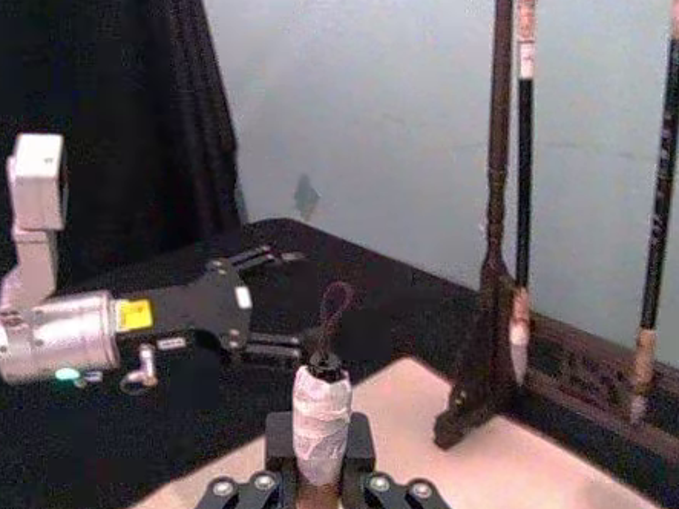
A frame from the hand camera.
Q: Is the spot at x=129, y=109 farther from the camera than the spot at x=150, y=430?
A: Yes.
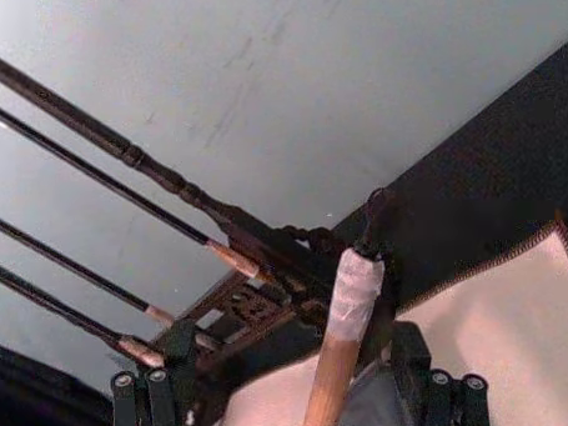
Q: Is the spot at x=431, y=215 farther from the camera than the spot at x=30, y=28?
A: No.
